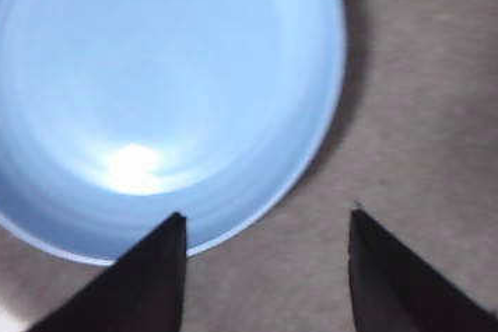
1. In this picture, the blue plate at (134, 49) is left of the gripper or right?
Left.
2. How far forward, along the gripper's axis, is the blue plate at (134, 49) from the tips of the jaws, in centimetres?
~20.4 centimetres.
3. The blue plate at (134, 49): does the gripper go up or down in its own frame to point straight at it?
Down.
